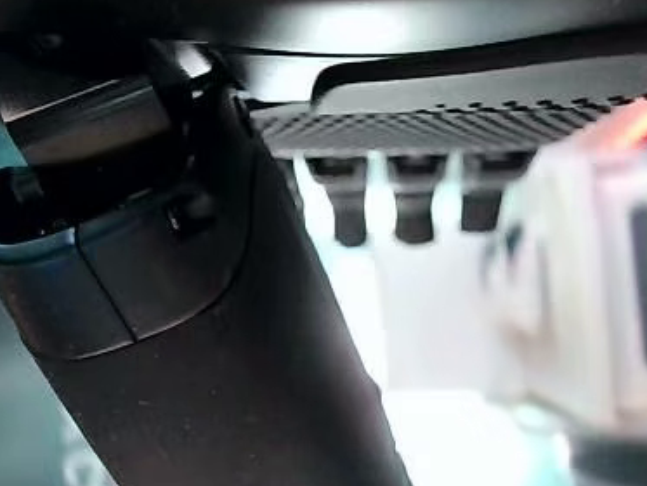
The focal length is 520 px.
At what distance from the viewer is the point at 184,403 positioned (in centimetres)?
6.7

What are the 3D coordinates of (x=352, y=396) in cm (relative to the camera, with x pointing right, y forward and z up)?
(0.4, 7.5, -2.3)

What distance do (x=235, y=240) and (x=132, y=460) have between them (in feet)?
0.116

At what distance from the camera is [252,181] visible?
67mm

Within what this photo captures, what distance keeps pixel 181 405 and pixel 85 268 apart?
21mm

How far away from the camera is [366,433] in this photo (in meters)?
0.076

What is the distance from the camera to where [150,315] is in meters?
0.063

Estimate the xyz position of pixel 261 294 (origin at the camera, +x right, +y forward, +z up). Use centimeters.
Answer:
(-0.8, 6.7, -0.7)

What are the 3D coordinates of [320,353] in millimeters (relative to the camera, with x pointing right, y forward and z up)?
(-1, 71, -15)

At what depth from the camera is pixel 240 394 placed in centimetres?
6.7

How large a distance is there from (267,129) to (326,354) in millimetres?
34

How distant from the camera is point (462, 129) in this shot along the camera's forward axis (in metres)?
0.086

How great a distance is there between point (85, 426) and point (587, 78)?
0.077m

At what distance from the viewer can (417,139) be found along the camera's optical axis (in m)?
0.092

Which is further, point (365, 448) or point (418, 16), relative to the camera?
point (365, 448)

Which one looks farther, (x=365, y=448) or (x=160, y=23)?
(x=365, y=448)

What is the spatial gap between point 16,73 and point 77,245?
0.018 m

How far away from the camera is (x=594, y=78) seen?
6.4cm

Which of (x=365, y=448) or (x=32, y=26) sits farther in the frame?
(x=365, y=448)

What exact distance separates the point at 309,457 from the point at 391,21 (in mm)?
55

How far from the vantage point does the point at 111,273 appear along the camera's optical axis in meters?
0.061
